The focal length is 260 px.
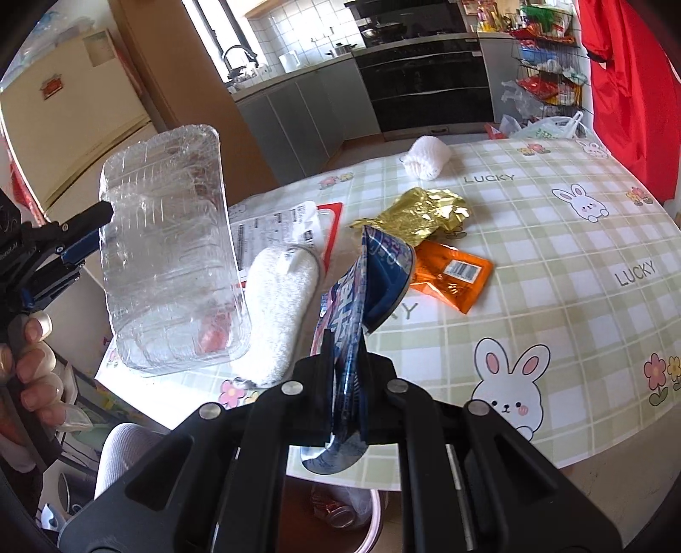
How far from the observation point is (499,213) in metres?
0.307

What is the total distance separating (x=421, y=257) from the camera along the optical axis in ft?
0.957

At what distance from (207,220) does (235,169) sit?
92.0 centimetres

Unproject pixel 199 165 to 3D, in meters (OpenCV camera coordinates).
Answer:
(-0.096, -0.073, 0.150)

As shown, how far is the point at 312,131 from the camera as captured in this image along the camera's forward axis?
1571 millimetres

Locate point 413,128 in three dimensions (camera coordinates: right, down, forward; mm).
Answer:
(565, -1116, 1759)

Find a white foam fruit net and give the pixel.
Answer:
[427,157]

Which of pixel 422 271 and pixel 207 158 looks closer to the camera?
pixel 207 158

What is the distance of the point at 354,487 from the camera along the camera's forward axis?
0.519 feet

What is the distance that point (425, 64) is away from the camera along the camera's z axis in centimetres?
132.2

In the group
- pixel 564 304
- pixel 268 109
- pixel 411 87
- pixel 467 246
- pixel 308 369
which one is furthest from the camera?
pixel 411 87

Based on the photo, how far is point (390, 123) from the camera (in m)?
1.787

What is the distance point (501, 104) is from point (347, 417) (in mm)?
2057

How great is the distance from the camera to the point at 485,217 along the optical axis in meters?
0.311

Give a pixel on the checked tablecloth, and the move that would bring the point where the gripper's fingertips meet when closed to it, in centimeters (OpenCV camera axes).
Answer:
[554, 238], offset (26.4, -7.9, 11.5)

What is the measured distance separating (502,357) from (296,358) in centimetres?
19.4

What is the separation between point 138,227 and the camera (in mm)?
131

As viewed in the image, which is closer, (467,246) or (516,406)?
(516,406)

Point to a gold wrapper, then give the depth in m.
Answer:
(422, 212), 0.337 m

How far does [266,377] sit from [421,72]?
2004 mm

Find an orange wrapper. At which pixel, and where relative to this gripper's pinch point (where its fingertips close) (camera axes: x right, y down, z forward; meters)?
(451,277), offset (0.118, -0.032, 0.136)
